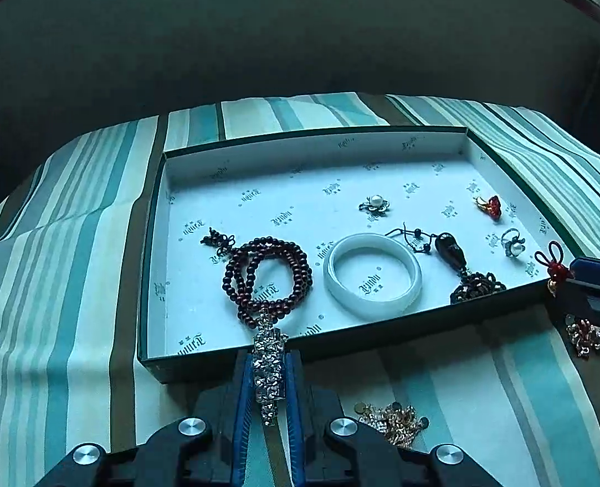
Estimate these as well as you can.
If you stretched a string from the sparkling brooch at <268, 369> straight to the tray at <463, 314>, how long would it be?
135 mm

If you stretched a string from the surface at <97, 78> straight to the surface at <345, 196>, how long would it be?
617 mm

If you stretched a string from the surface at <288, 185> straight to the surface at <130, 56>, how long would it be?
536 mm

If you stretched a string from the surface at <42, 219> straight to the surface at <384, 80>, how long would it be?
759 mm

